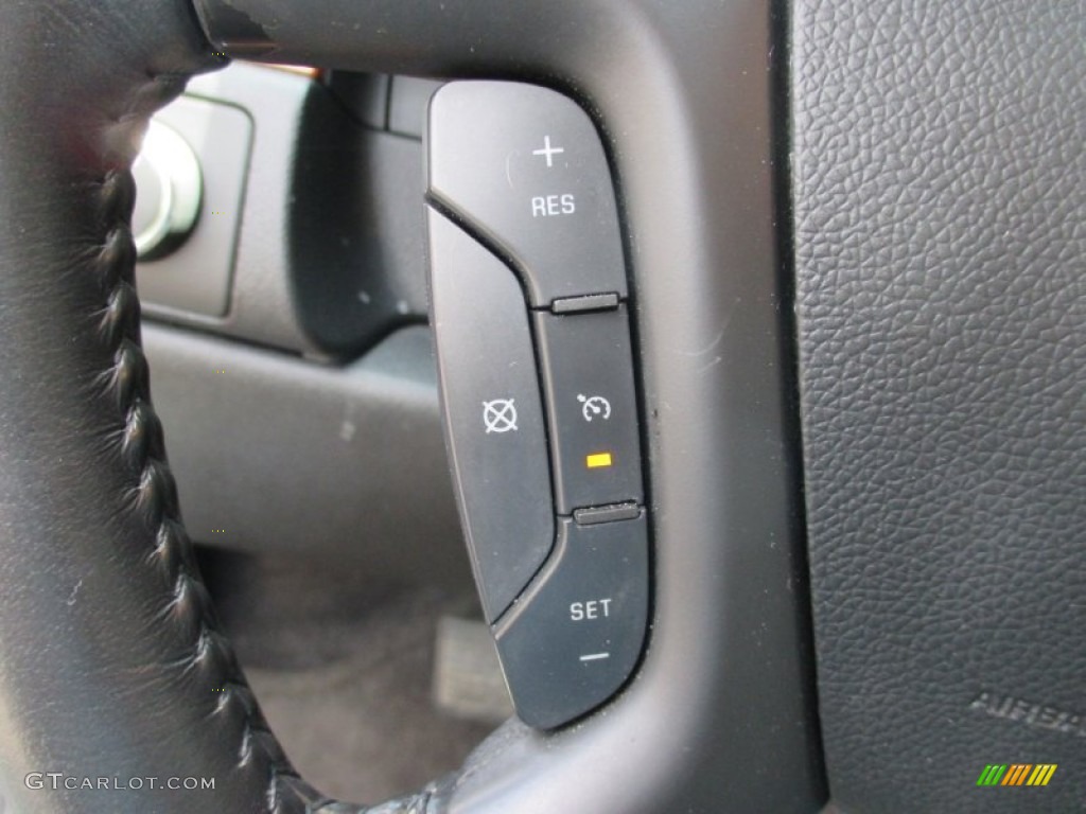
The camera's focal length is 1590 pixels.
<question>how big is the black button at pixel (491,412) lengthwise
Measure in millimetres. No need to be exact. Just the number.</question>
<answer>45</answer>
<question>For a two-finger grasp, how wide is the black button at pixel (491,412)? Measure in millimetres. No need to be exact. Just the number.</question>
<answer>11</answer>
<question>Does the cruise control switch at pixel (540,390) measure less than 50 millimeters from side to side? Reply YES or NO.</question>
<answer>YES</answer>
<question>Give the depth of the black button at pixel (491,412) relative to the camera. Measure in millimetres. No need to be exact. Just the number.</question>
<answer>188</answer>
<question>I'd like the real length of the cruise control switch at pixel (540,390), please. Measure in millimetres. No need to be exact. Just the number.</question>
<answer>75</answer>
